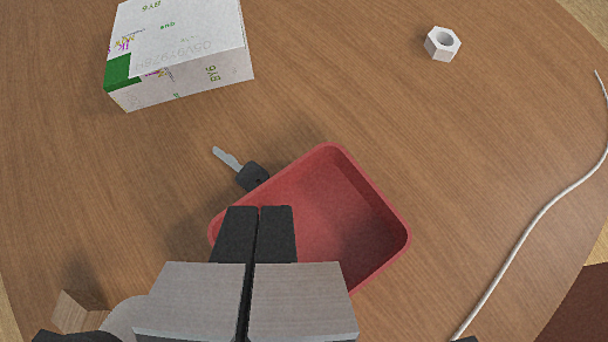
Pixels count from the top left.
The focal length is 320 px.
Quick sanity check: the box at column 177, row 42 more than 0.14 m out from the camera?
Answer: yes
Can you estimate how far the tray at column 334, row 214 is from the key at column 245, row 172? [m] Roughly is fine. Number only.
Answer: 0.08
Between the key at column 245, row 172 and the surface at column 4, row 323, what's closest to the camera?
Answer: key at column 245, row 172
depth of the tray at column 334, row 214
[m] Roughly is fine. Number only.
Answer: 0.24
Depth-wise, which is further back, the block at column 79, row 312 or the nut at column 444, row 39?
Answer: nut
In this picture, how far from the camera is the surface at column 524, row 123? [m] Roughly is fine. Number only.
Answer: 0.26
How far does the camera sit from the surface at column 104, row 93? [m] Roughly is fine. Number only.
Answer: 0.29
